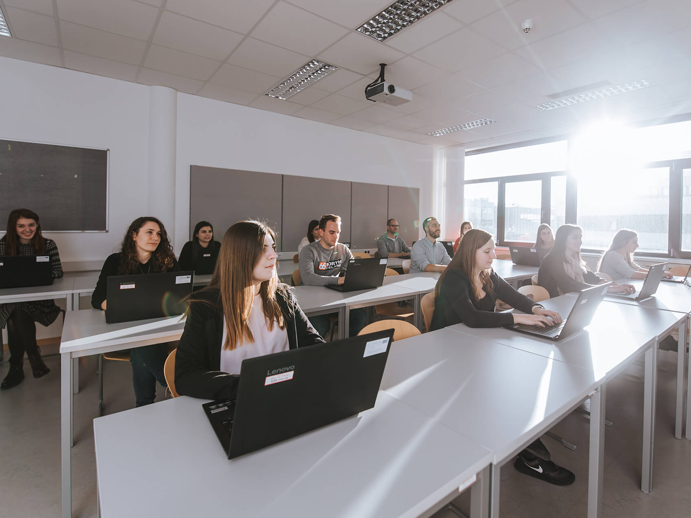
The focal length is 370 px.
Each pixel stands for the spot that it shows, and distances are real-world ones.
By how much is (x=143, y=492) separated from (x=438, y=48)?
3.76m

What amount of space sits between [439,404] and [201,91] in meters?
4.71

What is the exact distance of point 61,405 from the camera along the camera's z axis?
1729 mm

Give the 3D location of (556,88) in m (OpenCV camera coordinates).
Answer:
(2.44, -1.97, 4.22)

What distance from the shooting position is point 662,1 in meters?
2.59

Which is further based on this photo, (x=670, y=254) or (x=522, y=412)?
(x=670, y=254)

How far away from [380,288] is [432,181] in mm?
4904

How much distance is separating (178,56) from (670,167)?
6.35 m

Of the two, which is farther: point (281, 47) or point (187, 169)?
point (187, 169)

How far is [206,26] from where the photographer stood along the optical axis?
3142 millimetres

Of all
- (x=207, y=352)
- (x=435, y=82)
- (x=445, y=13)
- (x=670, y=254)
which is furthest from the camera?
(x=670, y=254)

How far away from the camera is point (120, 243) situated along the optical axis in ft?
14.7

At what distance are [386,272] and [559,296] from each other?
5.68 feet

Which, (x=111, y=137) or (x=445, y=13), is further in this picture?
(x=111, y=137)

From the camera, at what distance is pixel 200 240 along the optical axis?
480 cm

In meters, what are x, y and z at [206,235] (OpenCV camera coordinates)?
(-1.73, -0.30, 4.76)

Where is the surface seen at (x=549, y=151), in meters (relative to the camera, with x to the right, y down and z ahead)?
(3.56, -1.87, 6.37)

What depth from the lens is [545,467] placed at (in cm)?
195

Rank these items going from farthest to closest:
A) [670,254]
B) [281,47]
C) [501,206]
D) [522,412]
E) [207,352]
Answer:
1. [501,206]
2. [670,254]
3. [281,47]
4. [207,352]
5. [522,412]

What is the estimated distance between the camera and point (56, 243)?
4.20 metres

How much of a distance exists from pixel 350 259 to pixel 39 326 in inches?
135

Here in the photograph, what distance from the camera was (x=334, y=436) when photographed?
1028 millimetres

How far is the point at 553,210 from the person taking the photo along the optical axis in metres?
6.33
